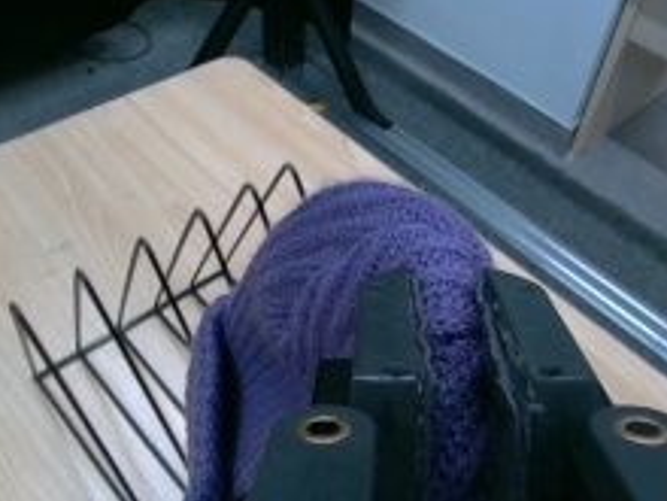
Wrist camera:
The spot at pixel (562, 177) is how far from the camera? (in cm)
154.0
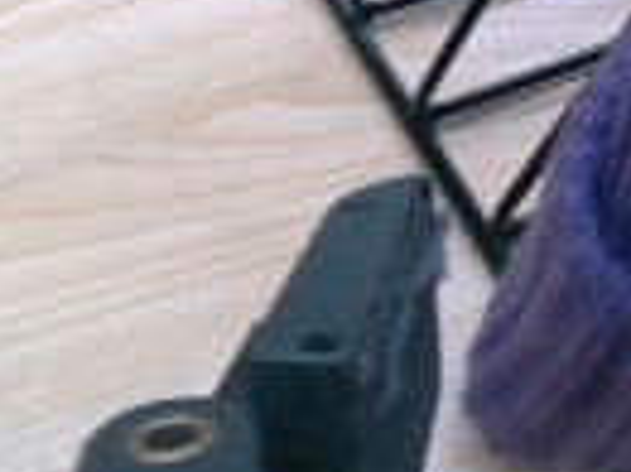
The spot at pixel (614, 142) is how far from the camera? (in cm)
12.0
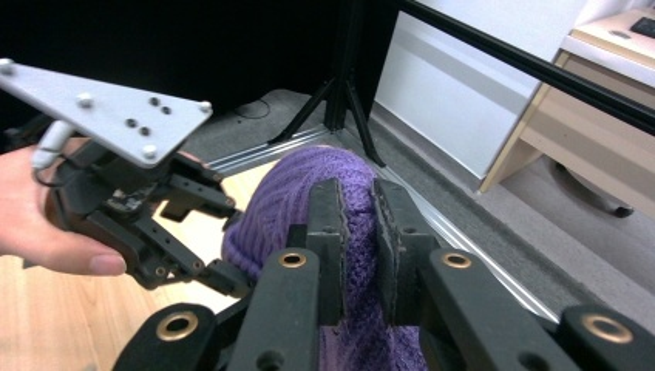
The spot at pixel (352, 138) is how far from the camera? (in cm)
173.6
